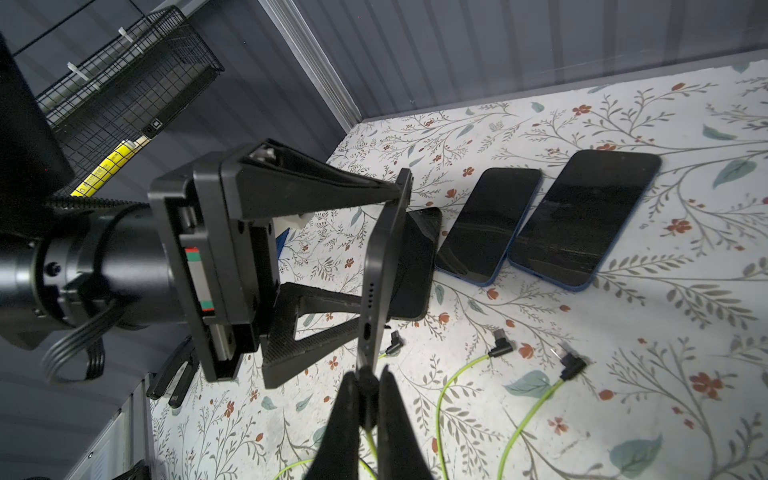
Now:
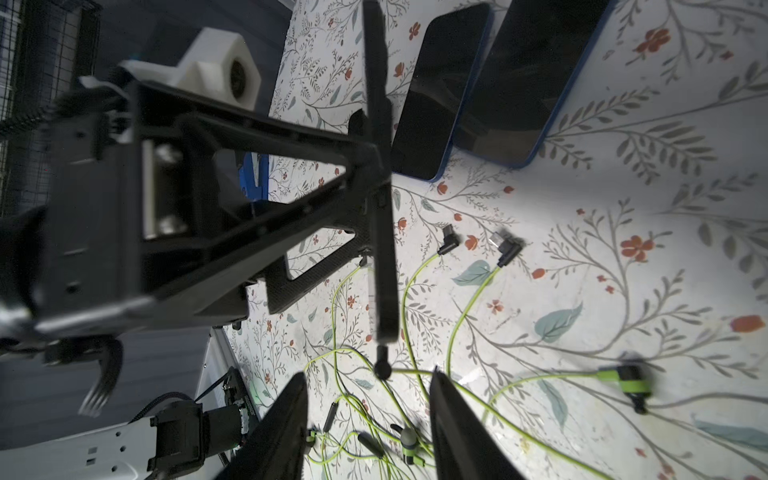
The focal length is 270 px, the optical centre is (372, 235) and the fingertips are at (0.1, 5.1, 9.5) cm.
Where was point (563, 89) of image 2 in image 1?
[612, 240]
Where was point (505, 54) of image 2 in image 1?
[555, 204]
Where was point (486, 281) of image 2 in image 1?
[546, 395]
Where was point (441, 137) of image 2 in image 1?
[494, 250]
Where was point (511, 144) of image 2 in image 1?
[567, 269]
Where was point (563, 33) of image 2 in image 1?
[608, 202]
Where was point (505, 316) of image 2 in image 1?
[571, 439]
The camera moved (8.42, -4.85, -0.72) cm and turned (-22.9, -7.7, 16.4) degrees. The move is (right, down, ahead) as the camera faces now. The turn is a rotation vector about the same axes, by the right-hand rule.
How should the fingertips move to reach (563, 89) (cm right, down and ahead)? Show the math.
In image 1: (612, 240)
Lens distortion: small
With the camera's turn undone = (612, 240) rotated by (22.9, 7.7, -16.4) degrees = (702, 19)
Disparity in x = 702 - 563 = 139 px
Pixels from centre = 702 - 372 = 330 px
Depth = (focal length * move right - pixels from centre * move ahead) / disparity = (270 * 8.42 - 330 * (-0.72)) / 139 = (2273.4 - (-237.6)) / 139 = 2511 / 139 = 18.1 cm
Right of the camera: about 12.9 cm
Down from the camera: about -9.2 cm
From the fingertips = (right, down, depth) - fingertips = (12.9, -9.2, 18.1) - (0.1, 5.1, 9.5) = (12.8, -14.3, 8.6) cm
Between the fingers? no
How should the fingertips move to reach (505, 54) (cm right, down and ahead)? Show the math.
In image 1: (555, 204)
Lens distortion: small
With the camera's turn undone = (555, 204) rotated by (22.9, 7.7, -16.4) degrees = (619, -8)
Disparity in x = 619 - 505 = 114 px
Pixels from centre = 619 - 372 = 247 px
Depth = (focal length * move right - pixels from centre * move ahead) / disparity = (270 * 8.42 - 247 * (-0.72)) / 114 = (2273.4 - (-177.84)) / 114 = 2451.24 / 114 = 21.5 cm
Right of the camera: about 10.7 cm
Down from the camera: about -13.5 cm
From the fingertips = (right, down, depth) - fingertips = (10.7, -13.5, 21.5) - (0.1, 5.1, 9.5) = (10.6, -18.6, 12.0) cm
Between the fingers? no
